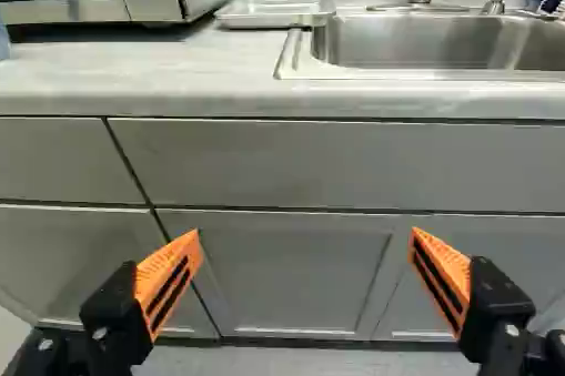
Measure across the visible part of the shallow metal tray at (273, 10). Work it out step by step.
Actual size ≈ 24.3 cm
Edge pixels: (216, 12), (334, 8)
Size in the image = √((334 − 216)² + (12 − 8)²) = 118 px
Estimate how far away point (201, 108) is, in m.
0.313
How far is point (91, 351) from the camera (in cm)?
9.7
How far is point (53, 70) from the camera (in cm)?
35.0
